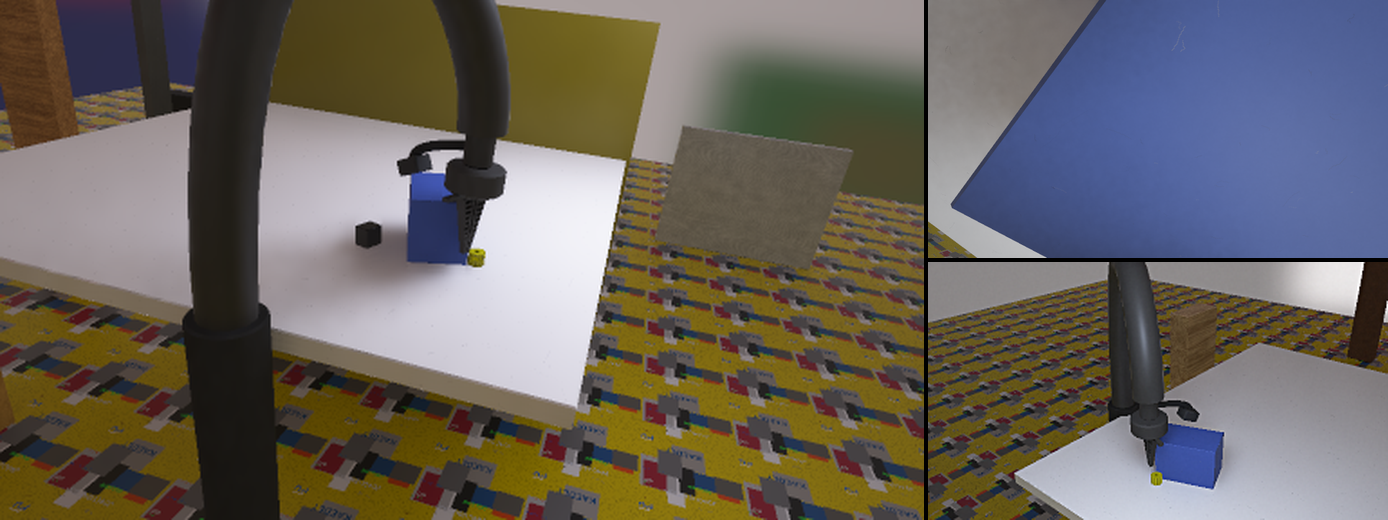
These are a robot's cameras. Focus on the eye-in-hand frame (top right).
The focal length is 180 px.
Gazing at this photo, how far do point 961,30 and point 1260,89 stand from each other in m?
0.162

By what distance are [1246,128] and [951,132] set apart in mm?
200

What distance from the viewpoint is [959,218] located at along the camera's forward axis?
0.576 ft

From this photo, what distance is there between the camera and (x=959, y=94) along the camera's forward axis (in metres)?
0.123

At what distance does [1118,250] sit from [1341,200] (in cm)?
3.9

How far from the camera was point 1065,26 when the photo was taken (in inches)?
4.08

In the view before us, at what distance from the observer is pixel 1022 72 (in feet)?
0.378

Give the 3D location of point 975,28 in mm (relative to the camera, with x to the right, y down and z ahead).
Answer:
(-106, -59, 105)

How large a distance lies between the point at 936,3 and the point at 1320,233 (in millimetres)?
189

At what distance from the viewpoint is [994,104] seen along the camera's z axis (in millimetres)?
125

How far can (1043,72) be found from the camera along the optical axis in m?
0.115

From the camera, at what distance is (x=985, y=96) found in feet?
0.402

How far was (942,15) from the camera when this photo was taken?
103mm

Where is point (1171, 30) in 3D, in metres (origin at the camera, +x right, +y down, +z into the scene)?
(0.001, -0.010, 0.019)

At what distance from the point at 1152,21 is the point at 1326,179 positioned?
1.27 inches

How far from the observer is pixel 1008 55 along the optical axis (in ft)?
0.364

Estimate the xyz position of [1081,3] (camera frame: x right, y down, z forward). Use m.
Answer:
(-0.042, -0.069, 0.099)
